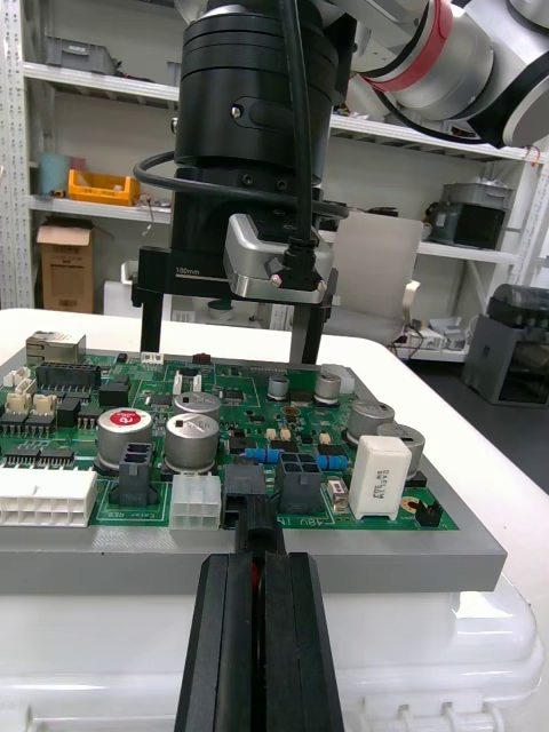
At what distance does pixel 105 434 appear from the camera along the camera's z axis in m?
0.149

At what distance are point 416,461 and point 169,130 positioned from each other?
9.420ft

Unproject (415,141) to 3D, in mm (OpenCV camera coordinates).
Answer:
(803, -1237, 2466)

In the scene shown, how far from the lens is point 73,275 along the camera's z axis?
2.404 m

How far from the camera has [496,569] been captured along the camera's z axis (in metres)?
0.133

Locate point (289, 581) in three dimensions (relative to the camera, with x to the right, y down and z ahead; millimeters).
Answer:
(4, 47, 96)

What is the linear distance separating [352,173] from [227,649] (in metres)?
3.116

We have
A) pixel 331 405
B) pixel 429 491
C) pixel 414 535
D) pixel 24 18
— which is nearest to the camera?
pixel 414 535

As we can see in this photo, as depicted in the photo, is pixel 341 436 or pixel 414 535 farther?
pixel 341 436

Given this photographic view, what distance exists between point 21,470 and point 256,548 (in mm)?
71

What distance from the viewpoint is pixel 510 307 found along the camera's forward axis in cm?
253.6

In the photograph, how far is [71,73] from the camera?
2042 millimetres

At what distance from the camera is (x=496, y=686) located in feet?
0.493

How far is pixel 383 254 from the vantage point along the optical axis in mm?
2379

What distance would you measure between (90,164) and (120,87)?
62.3cm

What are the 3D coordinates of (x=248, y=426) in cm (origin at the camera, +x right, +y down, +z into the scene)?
(-0.9, 2.7, 19.5)

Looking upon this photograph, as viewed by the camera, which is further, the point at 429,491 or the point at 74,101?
the point at 74,101

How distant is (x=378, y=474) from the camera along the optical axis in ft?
0.450

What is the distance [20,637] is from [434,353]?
3.102 metres

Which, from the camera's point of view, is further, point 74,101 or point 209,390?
point 74,101

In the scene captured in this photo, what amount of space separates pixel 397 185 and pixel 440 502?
314.5 cm

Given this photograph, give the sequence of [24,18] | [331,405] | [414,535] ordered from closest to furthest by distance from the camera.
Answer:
[414,535], [331,405], [24,18]

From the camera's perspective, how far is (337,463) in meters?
0.169
